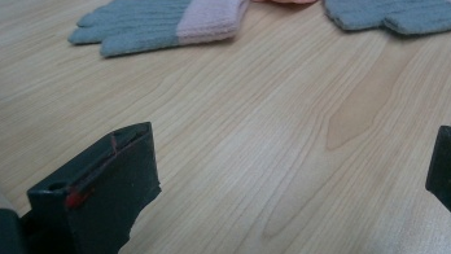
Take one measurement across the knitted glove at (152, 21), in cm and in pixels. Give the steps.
Physical size ≈ 16.0 cm
Edges: (72, 33), (245, 8)
Size in the image = sqrt((245 - 72)^2 + (33 - 8)^2) = 175 px
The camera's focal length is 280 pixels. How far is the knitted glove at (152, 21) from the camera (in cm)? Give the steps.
Distance = focal length * physical size / size in the image = 280 * 16.0 / 175 = 25.6 cm
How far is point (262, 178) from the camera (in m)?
0.144
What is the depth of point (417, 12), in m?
0.239
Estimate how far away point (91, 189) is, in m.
0.061
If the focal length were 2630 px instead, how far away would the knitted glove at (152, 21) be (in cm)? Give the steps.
Distance = focal length * physical size / size in the image = 2630 * 16.0 / 175 = 240.5 cm
